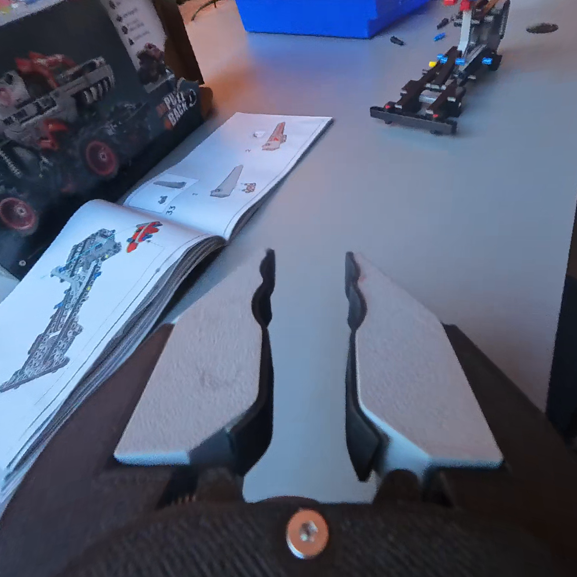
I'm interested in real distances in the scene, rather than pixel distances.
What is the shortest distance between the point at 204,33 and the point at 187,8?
50.5cm

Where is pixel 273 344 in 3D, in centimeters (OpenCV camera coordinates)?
(-0.8, 3.3, 21.2)

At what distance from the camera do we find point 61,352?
0.23 m

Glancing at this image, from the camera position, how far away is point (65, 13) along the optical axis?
11.15 inches

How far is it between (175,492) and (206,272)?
8.33 inches

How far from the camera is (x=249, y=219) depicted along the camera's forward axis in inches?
11.60

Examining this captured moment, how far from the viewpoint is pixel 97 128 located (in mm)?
322

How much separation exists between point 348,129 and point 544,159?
17.8 centimetres

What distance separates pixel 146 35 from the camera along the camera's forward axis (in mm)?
344

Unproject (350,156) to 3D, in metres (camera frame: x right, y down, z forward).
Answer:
(0.058, -0.122, 0.324)

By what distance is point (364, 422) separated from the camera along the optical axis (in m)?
0.07

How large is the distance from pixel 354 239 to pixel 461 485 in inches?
8.23

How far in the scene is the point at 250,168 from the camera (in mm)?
342

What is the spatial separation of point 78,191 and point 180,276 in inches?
5.97

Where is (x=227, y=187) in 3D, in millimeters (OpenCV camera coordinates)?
(-54, -91, 322)

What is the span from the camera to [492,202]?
0.813 feet

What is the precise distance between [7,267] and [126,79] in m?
0.19

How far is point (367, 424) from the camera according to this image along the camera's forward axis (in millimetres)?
69
